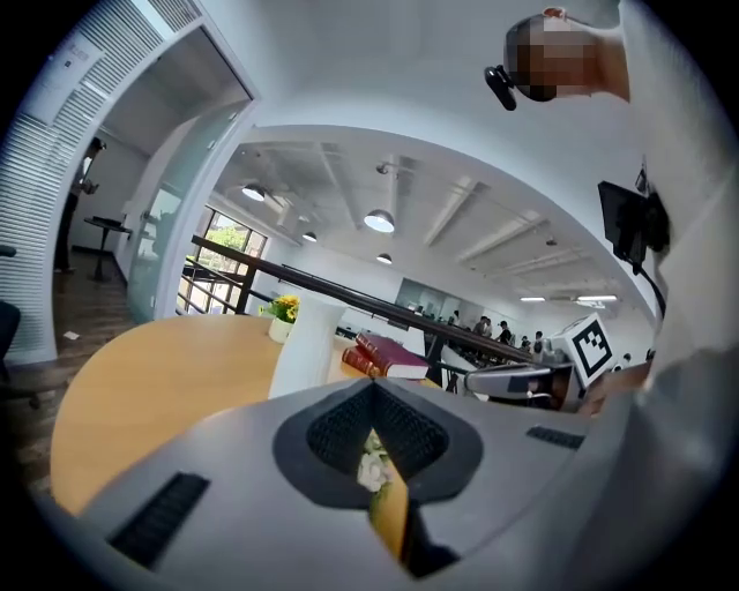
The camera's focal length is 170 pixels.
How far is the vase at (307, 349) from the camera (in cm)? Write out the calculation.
Physical size ≈ 7.1 cm
Opposite edges: (284, 343), (330, 355)
Apparent size = sqrt((330 - 284)^2 + (355 - 343)^2) = 48 px
Depth = focal length * physical size / apparent size = 170 * 7.1 / 48 = 25.1 cm
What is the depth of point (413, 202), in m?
3.992
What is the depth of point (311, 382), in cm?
23.5
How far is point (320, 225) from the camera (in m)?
6.010
